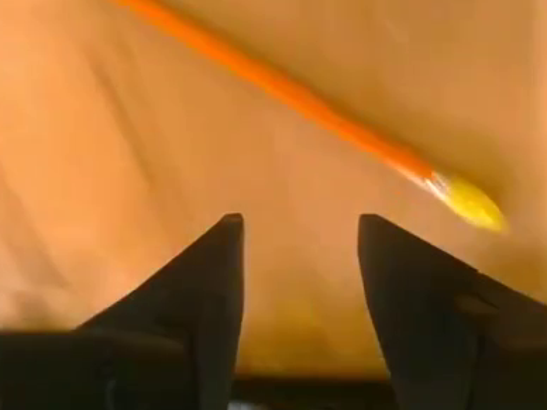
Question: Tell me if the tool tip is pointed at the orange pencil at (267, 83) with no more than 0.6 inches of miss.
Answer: no

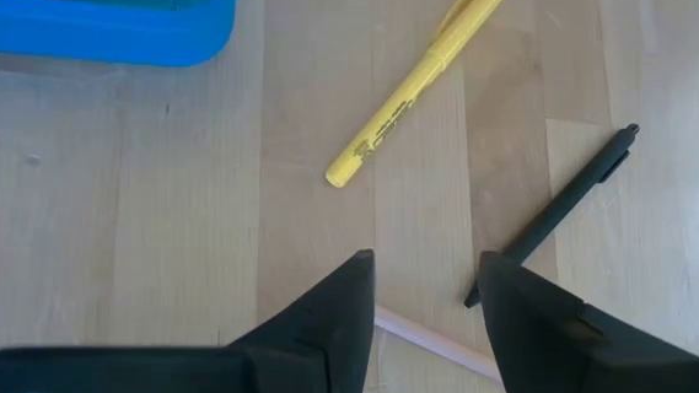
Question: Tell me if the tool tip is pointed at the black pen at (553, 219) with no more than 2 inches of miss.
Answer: no

